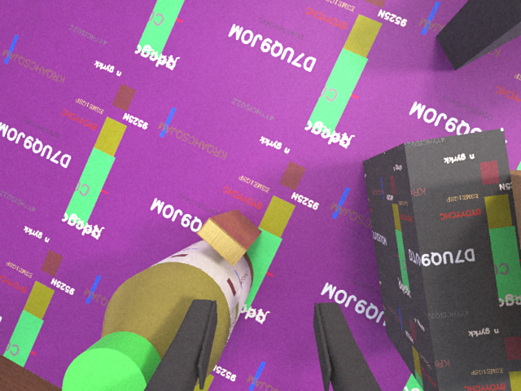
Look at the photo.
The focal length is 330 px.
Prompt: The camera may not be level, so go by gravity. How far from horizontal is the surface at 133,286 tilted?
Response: 62 deg

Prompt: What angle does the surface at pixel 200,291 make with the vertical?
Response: 28 deg

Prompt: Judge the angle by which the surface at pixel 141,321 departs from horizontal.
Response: 62 deg

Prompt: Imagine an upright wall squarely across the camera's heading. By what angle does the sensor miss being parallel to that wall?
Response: 84 deg

